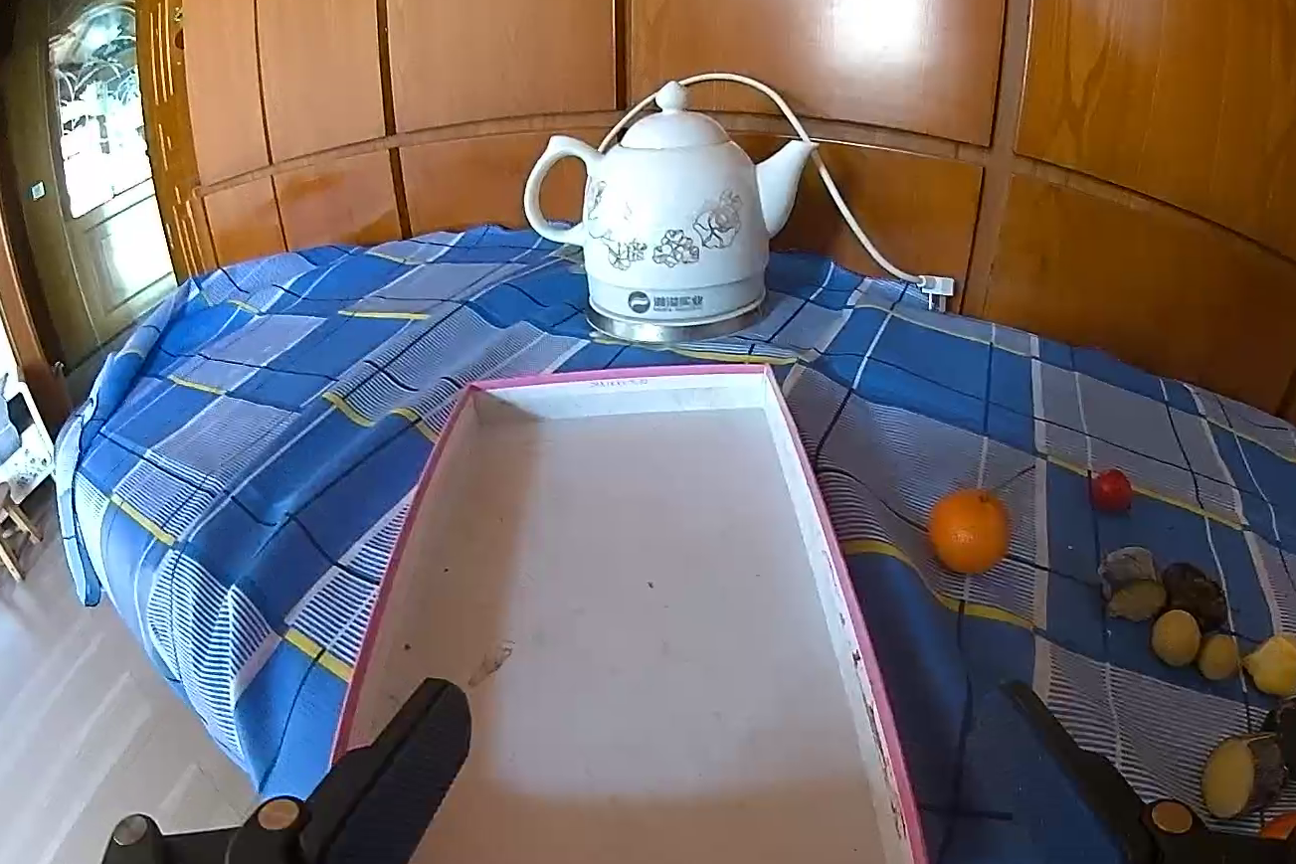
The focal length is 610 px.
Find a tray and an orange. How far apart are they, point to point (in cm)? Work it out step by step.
Tray: pixel (620, 562), depth: about 27.4 cm
Orange: pixel (968, 525), depth: about 26.4 cm
Offset in the image plane: about 15.9 cm
Depth offset = 27.4 - 26.4 = 1.0 cm
Straight-line distance = sqrt(offset in the image plane^2 + depth offset^2) = sqrt(15.9^2 + 1.0^2) = 15.9 cm
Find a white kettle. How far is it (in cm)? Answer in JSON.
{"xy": [680, 216], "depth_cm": 39.3}
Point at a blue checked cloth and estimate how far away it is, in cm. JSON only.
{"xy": [282, 458], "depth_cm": 32.1}
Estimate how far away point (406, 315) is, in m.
0.508
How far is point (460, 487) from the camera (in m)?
0.306
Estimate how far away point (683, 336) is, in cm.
45.3
